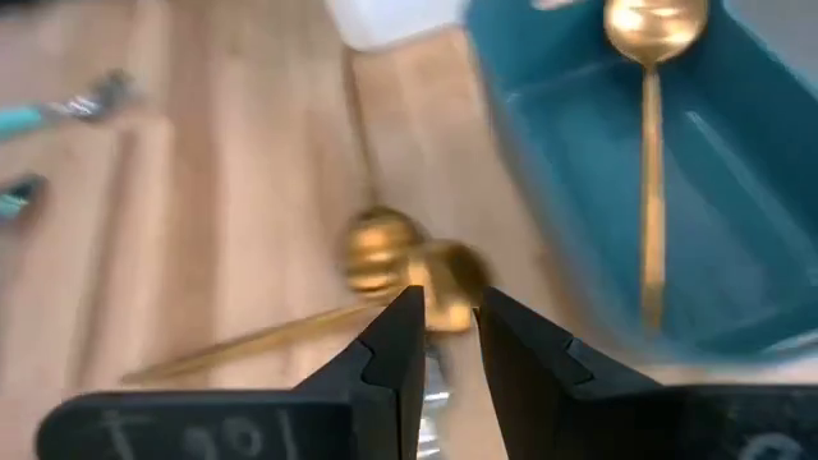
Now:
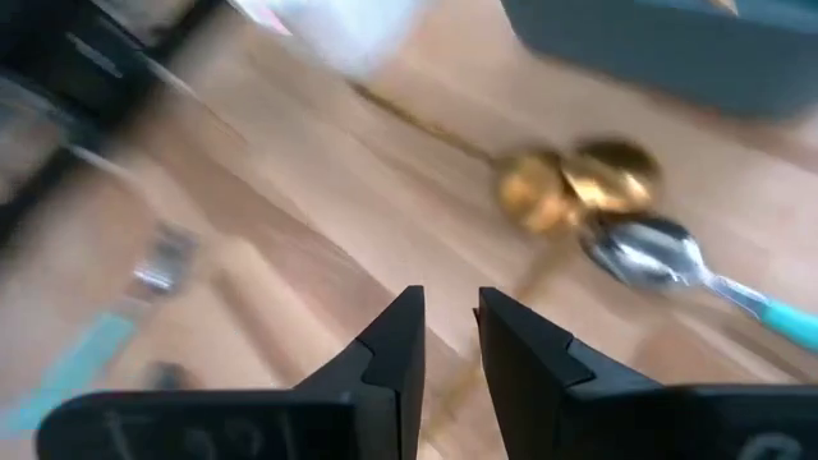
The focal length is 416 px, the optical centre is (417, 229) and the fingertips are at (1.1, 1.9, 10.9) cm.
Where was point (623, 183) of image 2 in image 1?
[448, 302]
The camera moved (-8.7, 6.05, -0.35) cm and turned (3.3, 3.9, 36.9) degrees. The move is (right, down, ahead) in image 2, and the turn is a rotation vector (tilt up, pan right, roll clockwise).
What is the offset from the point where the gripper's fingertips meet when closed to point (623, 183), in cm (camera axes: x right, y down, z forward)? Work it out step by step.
Same point in image 1: (448, 302)
Lens distortion: small
Without the rotation = (448, 302) rotated by (-3.3, -3.9, -36.9) degrees = (467, 300)
Shift in x = 467 − 623 = -156 px
Pixels from centre = 467 − 417 = 50 px
Depth = (focal length × move right − pixels from centre × move ahead) ÷ shift = (416 × (-8.7) − 50 × (-0.35)) ÷ (-156) = (-3619.2 − (-17.5)) ÷ (-156) = -3601.7 ÷ (-156) = 23.1 cm
Right of the camera = (x − centre x) × depth ÷ focal length = (623 − 417) × 23.1 ÷ 416 = 11.4 cm
Down from the camera = (y − centre y) × depth ÷ focal length = (183 − 229) × 23.1 ÷ 416 = -2.6 cm
Offset = (right, down, depth) − fingertips = (11.4, -2.6, 23.1) − (1.1, 1.9, 10.9) = (10.3, -4.5, 12.2) cm
Between the fingers? no
